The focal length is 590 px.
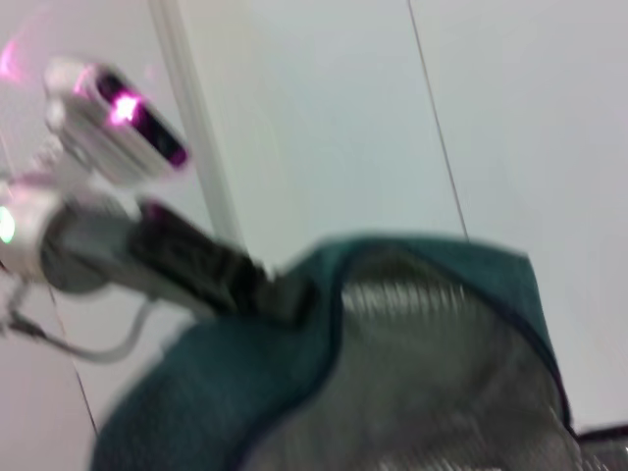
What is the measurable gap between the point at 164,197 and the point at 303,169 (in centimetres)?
50.6

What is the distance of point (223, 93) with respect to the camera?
1.05 metres

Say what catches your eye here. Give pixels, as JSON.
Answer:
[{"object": "bag", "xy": [411, 392]}]

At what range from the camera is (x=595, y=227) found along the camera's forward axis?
0.46m

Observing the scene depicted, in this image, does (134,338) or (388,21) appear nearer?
(388,21)

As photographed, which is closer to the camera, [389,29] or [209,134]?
[389,29]

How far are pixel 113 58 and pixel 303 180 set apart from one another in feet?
1.96

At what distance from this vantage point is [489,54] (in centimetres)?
49.9

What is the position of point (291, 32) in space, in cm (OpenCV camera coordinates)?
(-3.7, -26.5, 77.2)

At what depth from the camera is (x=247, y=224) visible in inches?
45.43

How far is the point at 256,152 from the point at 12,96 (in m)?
0.54

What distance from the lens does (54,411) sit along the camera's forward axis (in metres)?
1.20

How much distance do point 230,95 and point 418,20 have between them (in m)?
0.53

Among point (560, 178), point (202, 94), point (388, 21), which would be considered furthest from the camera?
point (202, 94)

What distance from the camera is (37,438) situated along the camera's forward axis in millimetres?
1185

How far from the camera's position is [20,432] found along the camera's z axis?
117.4 centimetres

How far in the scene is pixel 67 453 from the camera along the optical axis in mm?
1203

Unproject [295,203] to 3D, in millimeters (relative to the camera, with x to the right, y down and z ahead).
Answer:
(-38, -53, 917)
